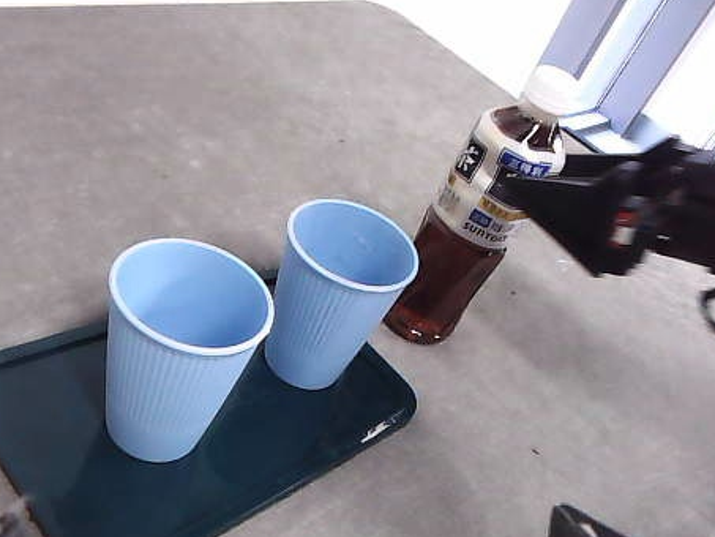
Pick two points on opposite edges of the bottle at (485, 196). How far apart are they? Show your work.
True size ≈ 21.3 cm
Opposite edges: (397, 332), (566, 72)
Apparent size = √((566 − 397)² + (332 − 72)²) = 310 px
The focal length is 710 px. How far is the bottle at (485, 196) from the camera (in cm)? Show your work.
Distance from the camera = focal length × true size ÷ apparent size = 710 × 21.3 ÷ 310 = 48.8 cm
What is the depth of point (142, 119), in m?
0.67
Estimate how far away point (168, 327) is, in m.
0.41
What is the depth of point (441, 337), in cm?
57.3
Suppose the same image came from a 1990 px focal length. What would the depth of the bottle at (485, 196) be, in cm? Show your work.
Distance from the camera = focal length × true size ÷ apparent size = 1990 × 21.3 ÷ 310 = 136.7 cm
